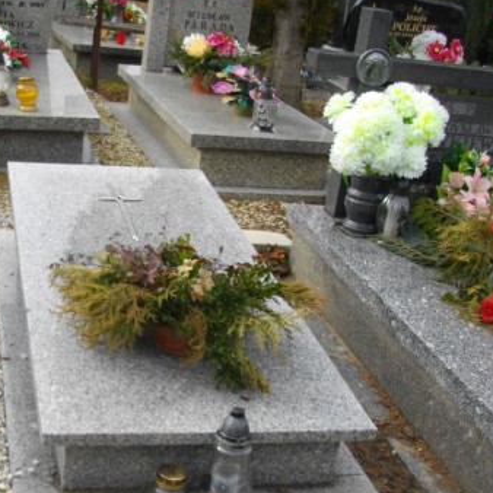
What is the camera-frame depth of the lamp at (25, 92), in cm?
457.7
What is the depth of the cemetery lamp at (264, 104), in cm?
470.8
